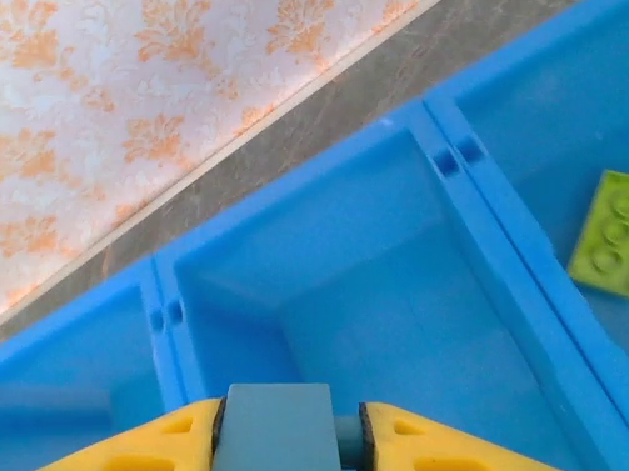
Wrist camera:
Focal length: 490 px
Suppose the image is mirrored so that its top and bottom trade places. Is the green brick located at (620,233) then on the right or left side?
right
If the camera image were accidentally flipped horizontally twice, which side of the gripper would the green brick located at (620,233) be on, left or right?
right
